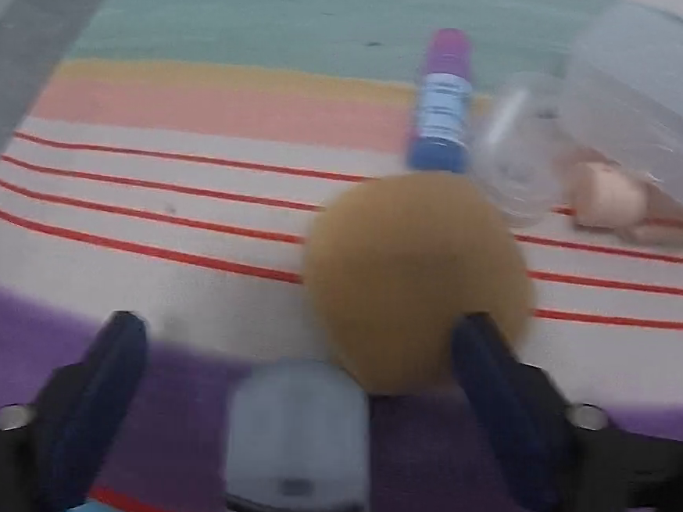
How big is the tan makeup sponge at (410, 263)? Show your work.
Actual size ≈ 4.9 cm
Opposite edges: (374, 180), (449, 352)
Size in the image = sqrt((449 - 374)^2 + (352 - 180)^2) = 188 px
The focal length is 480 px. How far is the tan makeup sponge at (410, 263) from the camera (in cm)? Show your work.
Distance from the camera = focal length * actual size / size in the image = 480 * 4.9 / 188 = 12.5 cm
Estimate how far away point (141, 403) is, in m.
0.127
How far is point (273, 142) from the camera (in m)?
0.164
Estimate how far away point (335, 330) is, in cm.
11.7
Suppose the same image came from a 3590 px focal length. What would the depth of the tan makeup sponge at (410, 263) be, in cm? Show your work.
Distance from the camera = focal length * actual size / size in the image = 3590 * 4.9 / 188 = 93.6 cm
